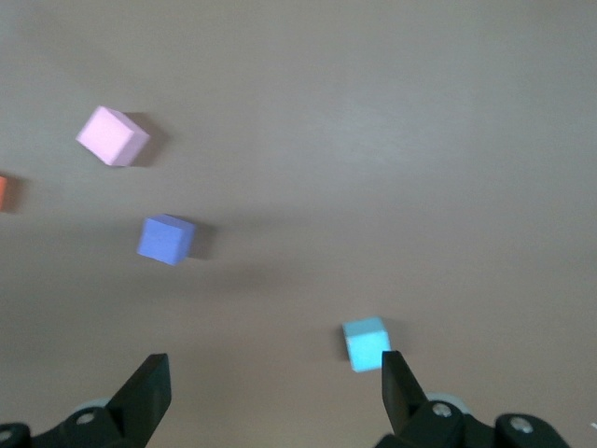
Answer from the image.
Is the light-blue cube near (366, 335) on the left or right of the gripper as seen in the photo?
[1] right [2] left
[1]
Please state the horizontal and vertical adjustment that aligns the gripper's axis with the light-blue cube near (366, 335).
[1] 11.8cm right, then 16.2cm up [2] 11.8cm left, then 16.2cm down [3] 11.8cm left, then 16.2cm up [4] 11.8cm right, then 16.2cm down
[4]
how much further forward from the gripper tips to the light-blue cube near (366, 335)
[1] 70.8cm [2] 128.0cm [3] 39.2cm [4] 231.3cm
[3]
